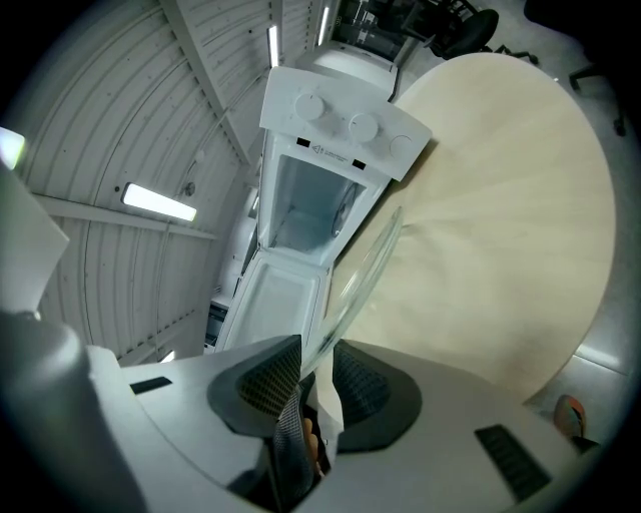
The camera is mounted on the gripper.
[request] What depth does the camera see the spot at pixel <429, 304> at (cm)? Tell me briefly.
[reply] Close to 13.2 centimetres.
[request] how far is it the spot at pixel <429, 304> to the spot at pixel <432, 246>
(in cm) Tell me briefly.
[reply] 6.5 centimetres
[request] If I'm looking through this camera, how far away is the spot at pixel <432, 246> (cm)? Tell me briefly.
[reply] Somewhere near 14.9 centimetres.
[request] Depth estimate for the spot at pixel <265, 292>, please. (in cm) Tell me briefly.
[reply] About 41.1 centimetres from the camera.
